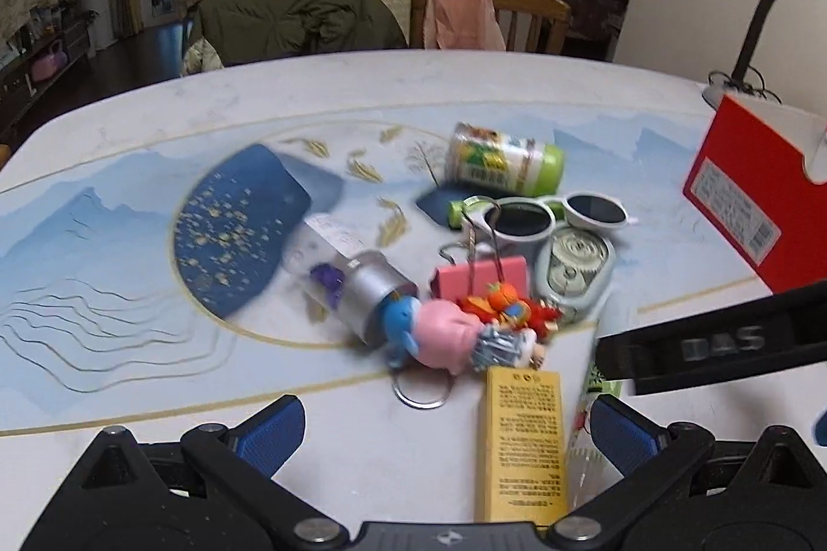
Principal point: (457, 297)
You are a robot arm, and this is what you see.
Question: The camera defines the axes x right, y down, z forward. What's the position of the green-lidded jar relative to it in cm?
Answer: (2.5, -9.2, 29.6)

